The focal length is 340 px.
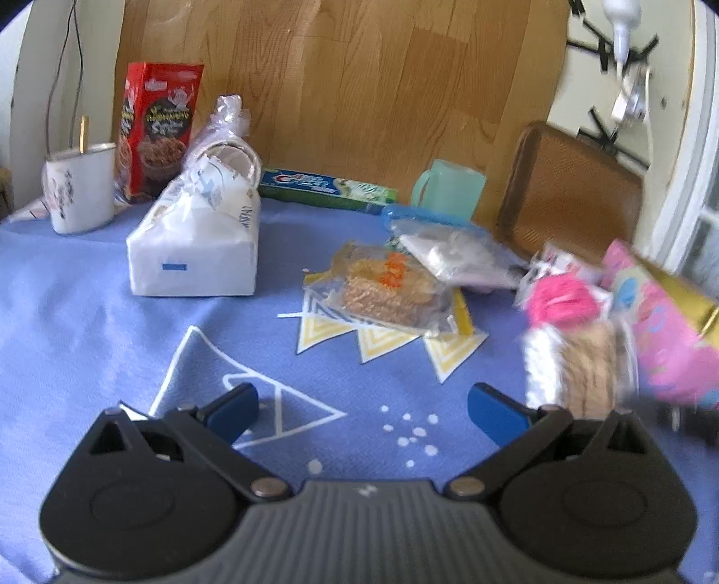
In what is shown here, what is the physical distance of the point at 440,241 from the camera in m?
0.26

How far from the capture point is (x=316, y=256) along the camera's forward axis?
0.30 m

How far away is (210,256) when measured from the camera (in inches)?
7.53

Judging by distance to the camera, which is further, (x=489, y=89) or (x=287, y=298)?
(x=489, y=89)

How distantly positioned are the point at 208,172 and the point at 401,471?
0.23 metres

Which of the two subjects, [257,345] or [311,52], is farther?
[311,52]

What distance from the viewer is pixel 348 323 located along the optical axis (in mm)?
220

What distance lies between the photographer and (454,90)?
43.8 centimetres

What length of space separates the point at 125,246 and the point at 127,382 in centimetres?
17.0

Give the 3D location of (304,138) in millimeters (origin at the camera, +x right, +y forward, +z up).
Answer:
(-100, 474, 267)

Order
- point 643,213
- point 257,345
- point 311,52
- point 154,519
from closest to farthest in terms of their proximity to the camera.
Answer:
point 154,519
point 257,345
point 311,52
point 643,213

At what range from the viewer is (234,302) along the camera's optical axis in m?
0.21

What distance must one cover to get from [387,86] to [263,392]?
48.2 centimetres

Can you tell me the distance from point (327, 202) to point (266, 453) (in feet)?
1.27

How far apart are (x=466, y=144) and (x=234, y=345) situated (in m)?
0.49

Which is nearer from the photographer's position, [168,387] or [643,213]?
[168,387]

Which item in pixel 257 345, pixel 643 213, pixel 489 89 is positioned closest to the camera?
pixel 257 345

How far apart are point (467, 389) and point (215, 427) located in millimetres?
142

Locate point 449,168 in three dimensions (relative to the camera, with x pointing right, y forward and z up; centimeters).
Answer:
(11.0, 41.3, 18.7)

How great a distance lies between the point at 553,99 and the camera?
43.7 cm

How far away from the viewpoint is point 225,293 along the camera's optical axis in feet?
0.69

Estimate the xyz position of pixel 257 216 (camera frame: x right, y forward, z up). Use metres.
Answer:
(-0.088, 0.251, 0.073)

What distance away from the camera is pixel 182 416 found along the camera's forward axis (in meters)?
0.08
